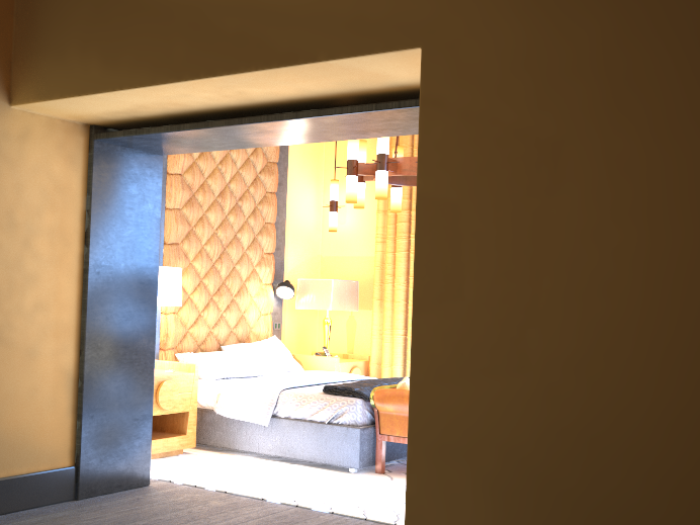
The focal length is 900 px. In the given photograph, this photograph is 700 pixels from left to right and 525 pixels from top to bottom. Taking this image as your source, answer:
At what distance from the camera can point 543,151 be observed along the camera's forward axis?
3192 millimetres

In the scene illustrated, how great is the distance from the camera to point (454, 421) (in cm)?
331

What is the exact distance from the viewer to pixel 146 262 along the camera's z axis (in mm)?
5605

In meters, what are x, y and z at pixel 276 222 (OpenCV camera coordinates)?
(-0.72, -0.39, 8.73)

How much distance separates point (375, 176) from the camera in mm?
6682

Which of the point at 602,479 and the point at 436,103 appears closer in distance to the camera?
the point at 602,479

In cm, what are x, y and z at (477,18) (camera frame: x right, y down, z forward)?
(47, -90, 336)

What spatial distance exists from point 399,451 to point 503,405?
11.8 ft

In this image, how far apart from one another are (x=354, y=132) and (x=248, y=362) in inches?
133

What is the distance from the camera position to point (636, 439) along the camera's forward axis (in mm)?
2962

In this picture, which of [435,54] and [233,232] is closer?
[435,54]

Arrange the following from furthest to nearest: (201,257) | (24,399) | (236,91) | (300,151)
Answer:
(300,151), (201,257), (24,399), (236,91)

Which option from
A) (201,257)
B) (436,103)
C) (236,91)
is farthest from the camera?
(201,257)

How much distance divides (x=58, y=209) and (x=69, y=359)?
34.1 inches

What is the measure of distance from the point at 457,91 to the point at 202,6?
139 centimetres

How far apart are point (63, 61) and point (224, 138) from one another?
949mm

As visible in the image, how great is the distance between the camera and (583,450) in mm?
3052

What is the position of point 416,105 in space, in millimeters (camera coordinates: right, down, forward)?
(300, -712, 4104)

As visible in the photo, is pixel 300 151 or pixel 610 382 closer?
pixel 610 382

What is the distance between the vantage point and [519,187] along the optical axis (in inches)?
127

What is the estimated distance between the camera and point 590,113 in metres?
3.11

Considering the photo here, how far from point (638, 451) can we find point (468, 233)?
3.16ft

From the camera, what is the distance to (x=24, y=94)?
4.74 metres
